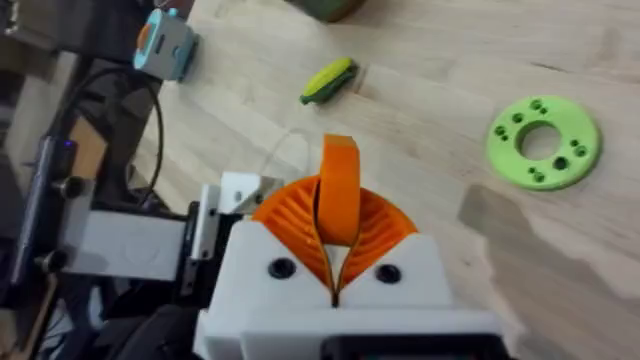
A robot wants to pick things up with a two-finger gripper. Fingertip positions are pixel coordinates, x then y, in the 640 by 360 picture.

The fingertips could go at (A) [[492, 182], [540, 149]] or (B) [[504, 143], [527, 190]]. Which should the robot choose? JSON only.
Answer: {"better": "A", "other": "too_narrow"}

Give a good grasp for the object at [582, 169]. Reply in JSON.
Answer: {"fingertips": [[545, 142], [601, 111]]}

